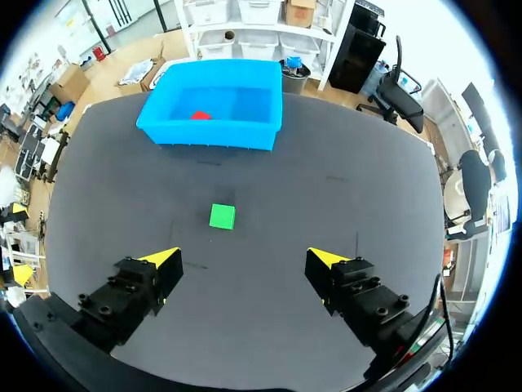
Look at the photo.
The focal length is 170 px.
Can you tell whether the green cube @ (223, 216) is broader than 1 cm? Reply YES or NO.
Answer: YES
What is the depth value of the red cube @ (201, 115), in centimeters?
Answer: 25.8
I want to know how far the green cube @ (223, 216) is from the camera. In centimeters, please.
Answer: 21.7
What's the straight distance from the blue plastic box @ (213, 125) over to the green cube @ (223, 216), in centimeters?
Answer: 12.1
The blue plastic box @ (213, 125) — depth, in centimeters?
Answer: 21.4
